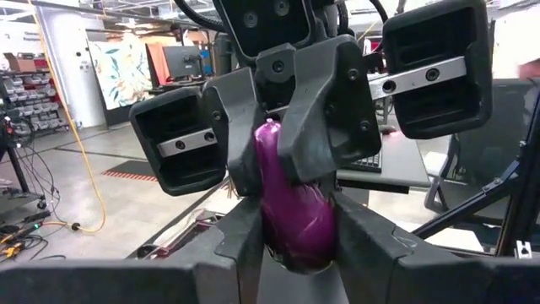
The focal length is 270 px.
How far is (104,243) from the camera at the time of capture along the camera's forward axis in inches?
87.51

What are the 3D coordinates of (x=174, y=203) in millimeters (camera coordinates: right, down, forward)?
(-1005, 502, 2793)

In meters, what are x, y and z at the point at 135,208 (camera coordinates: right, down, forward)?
(-1.392, 0.541, 2.763)

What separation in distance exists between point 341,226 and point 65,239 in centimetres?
291.7

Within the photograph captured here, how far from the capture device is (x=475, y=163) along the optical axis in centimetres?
151.7

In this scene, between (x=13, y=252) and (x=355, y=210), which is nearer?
(x=355, y=210)

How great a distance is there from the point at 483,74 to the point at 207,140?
0.475ft

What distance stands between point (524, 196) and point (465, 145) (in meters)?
1.231

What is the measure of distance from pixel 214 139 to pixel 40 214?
130.59 inches

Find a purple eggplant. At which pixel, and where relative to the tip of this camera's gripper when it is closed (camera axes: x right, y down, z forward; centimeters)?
(291, 203), offset (-0.4, -0.4, -2.4)

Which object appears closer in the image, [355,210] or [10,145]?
[355,210]

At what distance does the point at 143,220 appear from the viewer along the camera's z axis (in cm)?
253.4

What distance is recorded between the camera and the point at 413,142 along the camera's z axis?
127.5cm

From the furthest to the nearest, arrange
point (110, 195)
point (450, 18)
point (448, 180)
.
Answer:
point (110, 195), point (448, 180), point (450, 18)

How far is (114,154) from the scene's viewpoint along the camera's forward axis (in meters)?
4.263

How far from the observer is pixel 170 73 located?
13.786 ft

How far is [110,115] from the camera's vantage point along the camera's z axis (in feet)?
15.904

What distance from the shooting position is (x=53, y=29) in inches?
182.19
